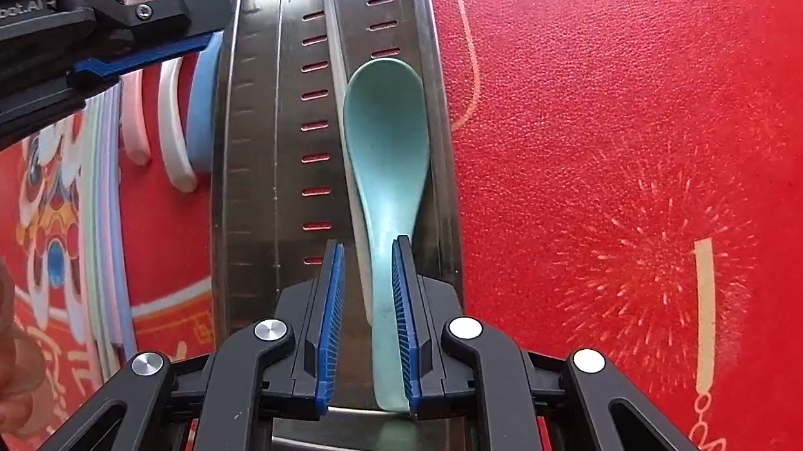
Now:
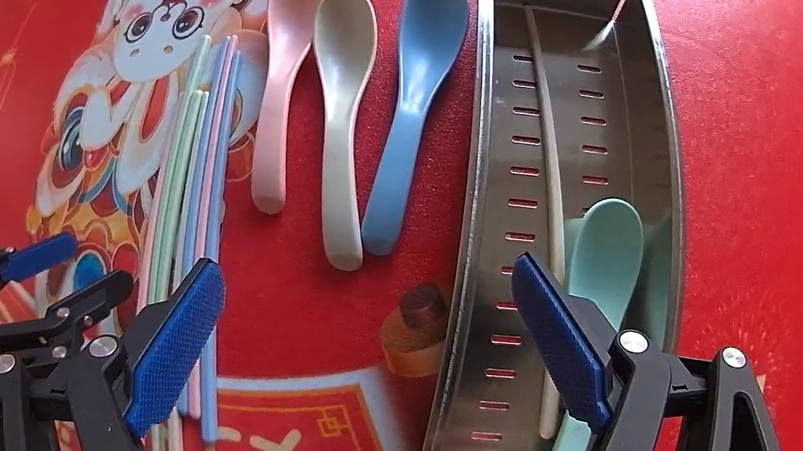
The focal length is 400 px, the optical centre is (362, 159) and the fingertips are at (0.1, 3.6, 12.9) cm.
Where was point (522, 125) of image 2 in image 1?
[312, 29]
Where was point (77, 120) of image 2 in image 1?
[36, 146]
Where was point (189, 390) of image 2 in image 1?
[112, 323]
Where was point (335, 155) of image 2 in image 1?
[163, 103]
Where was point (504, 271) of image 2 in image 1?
[303, 159]
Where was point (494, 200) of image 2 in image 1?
[288, 99]
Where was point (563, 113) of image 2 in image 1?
[349, 4]
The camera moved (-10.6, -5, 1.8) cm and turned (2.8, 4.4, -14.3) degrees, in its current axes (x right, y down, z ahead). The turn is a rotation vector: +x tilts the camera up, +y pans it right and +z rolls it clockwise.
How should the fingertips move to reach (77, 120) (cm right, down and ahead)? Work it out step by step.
In image 1: (36, 146)
Lens distortion: too large to triangulate
Depth ≈ 25.1 cm
Right of the camera ≈ -22.1 cm
Down from the camera ≈ -3.0 cm
From the fingertips = (right, down, depth) − fingertips = (-22.1, -3.0, 25.1) − (0.1, 3.6, 12.9) = (-22.2, -6.6, 12.2) cm
Between the fingers? no
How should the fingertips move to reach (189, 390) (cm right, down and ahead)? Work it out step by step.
In image 1: (112, 323)
Lens distortion: too large to triangulate
Depth ≈ 16.6 cm
Right of the camera ≈ -8.9 cm
Down from the camera ≈ 11.9 cm
From the fingertips = (right, down, depth) − fingertips = (-8.9, 11.9, 16.6) − (0.1, 3.6, 12.9) = (-9.0, 8.3, 3.7) cm
Between the fingers? no
